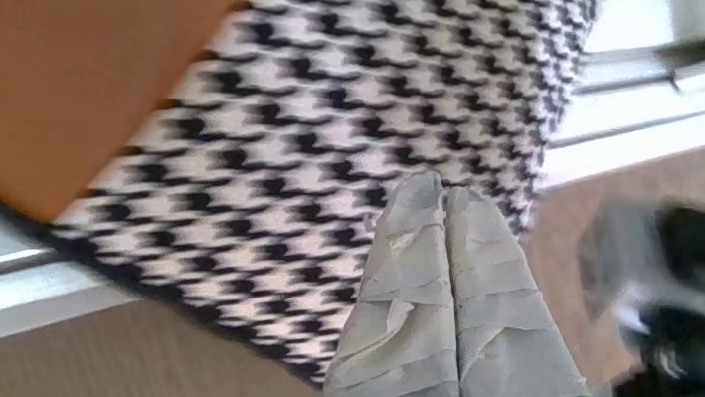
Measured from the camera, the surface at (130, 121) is 23.6cm away.
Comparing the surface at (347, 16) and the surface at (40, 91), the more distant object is the surface at (347, 16).
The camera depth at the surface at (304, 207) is 26.7cm.
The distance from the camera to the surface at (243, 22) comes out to 24.2cm.
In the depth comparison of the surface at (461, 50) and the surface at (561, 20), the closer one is the surface at (461, 50).
